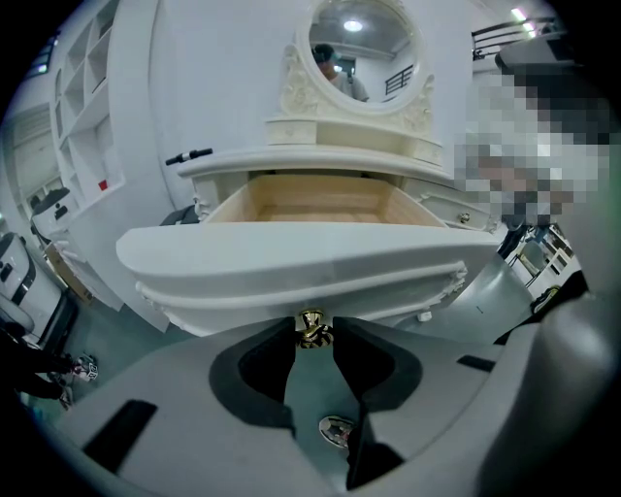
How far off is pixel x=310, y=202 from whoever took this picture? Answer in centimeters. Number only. 34.7
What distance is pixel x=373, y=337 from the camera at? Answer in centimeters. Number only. 6.2
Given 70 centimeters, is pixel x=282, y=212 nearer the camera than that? yes
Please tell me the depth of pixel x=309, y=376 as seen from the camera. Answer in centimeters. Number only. 51.2
